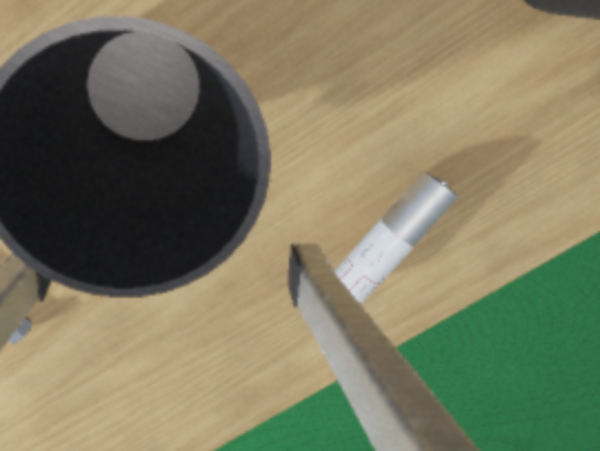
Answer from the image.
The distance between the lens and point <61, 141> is 6.5 inches.
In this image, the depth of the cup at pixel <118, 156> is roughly 7.7 inches.
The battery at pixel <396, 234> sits 9.8 inches from the camera.
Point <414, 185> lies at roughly 9.8 inches from the camera.
